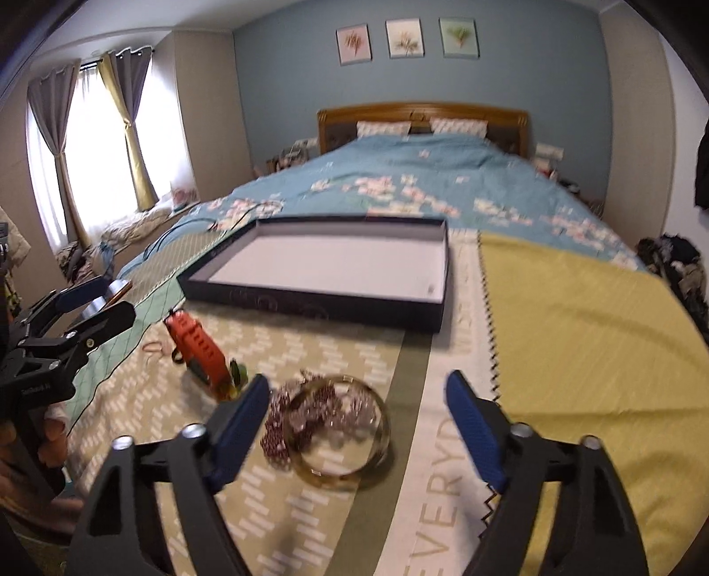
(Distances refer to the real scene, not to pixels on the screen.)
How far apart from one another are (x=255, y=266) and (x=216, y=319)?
10.5cm

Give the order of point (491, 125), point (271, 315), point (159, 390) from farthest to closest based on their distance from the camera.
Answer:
point (491, 125) > point (271, 315) > point (159, 390)

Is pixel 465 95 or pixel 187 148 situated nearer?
pixel 465 95

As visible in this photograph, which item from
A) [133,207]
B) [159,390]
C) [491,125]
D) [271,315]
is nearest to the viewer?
[159,390]

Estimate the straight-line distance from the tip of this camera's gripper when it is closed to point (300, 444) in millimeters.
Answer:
59

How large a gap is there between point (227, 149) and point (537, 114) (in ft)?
9.46

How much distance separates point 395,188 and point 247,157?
8.225 feet

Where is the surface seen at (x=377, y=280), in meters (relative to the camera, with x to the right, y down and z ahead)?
(0.022, -0.027, 0.279)

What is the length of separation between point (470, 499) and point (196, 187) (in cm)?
273.4

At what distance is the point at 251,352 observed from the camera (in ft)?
0.70

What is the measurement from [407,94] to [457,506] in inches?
97.81

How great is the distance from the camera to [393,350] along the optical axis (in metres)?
0.20

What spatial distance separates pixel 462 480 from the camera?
11.7cm

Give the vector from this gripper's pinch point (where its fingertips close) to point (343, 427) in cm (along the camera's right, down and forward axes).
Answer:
(-0.9, 3.7, 2.6)

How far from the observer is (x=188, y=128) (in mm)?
1709

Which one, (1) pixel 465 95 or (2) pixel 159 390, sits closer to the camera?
(2) pixel 159 390

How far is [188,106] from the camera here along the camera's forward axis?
1.59m

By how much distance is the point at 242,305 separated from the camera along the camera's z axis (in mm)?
261

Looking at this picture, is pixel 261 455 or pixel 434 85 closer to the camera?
pixel 261 455

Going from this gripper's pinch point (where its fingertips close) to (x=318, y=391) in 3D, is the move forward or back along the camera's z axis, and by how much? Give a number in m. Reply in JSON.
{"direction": "forward", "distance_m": 0.036}

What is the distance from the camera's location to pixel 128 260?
153.4 centimetres

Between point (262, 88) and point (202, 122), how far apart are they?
71.6 cm

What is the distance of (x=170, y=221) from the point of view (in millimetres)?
1858

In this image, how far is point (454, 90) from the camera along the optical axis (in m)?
1.55

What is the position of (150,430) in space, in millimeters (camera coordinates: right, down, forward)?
(-159, 96, 149)

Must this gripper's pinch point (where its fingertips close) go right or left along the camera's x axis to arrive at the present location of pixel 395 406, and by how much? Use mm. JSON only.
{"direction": "right", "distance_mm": 24}

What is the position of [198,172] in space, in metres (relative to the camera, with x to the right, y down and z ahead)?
(-1.460, -1.247, 1.996)
